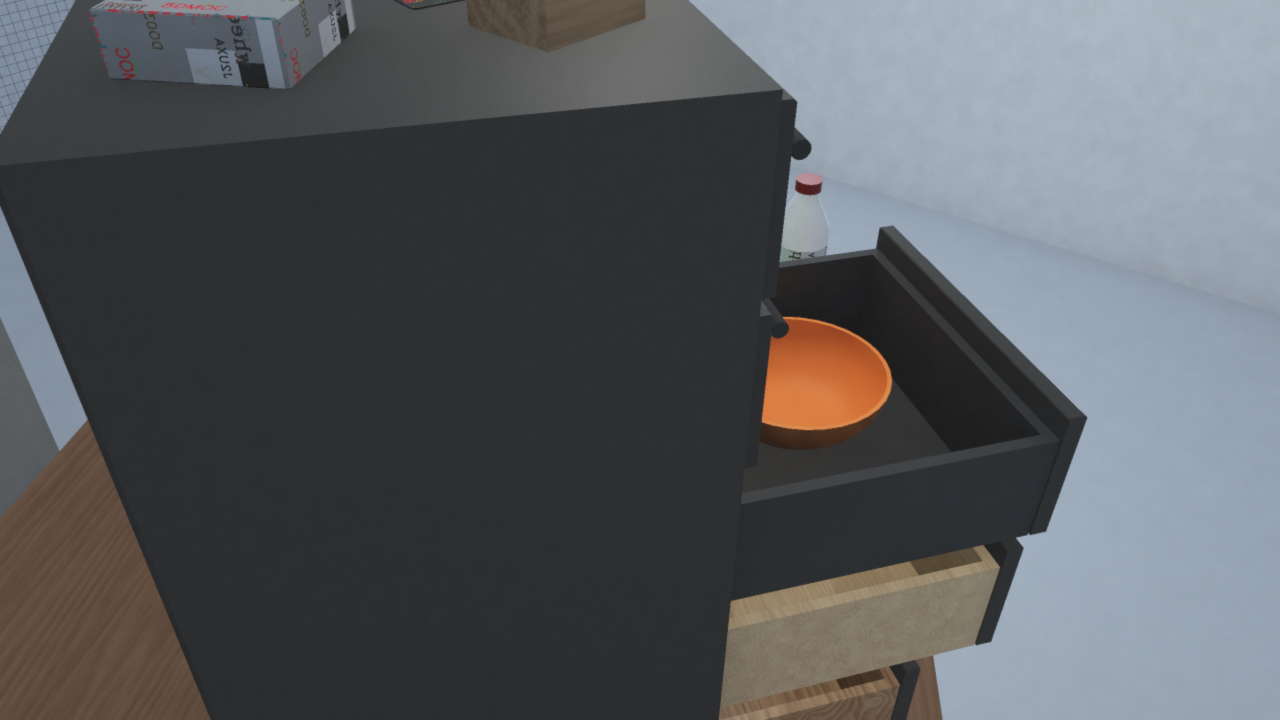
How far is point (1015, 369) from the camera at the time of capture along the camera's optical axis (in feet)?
2.07

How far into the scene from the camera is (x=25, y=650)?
0.83m

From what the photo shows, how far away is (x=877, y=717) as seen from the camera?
72.6 cm

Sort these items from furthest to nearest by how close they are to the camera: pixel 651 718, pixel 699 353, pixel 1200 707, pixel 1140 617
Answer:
1. pixel 1140 617
2. pixel 1200 707
3. pixel 651 718
4. pixel 699 353

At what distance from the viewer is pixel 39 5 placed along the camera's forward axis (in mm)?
3589

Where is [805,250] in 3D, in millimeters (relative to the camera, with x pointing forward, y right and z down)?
(1147, 191, -127)

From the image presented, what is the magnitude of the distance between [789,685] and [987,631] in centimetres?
14.8

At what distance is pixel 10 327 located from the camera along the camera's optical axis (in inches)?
107.45

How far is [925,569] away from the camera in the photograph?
0.74 metres

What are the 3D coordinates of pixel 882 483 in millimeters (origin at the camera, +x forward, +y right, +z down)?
(574, 140, 71)

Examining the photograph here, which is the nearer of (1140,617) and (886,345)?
(886,345)

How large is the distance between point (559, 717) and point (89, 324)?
14.09 inches

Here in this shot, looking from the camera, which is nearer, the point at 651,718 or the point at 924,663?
the point at 651,718

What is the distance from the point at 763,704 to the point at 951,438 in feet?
0.86

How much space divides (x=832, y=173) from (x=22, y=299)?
259.6cm

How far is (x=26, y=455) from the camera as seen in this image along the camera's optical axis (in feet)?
6.89

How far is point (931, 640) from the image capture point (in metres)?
0.69

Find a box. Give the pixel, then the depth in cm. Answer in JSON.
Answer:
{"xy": [219, 39], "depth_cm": 38.0}
